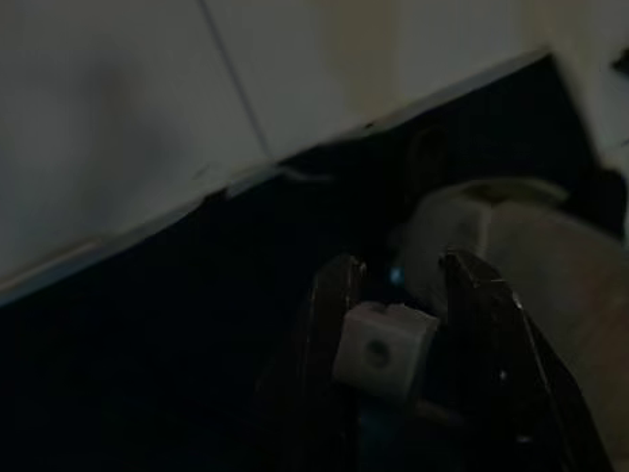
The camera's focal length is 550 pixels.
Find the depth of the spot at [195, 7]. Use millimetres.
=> 600 mm
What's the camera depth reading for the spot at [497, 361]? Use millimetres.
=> 78 mm
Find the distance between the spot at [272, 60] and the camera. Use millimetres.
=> 622 mm
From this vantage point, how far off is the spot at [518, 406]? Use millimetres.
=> 71 mm
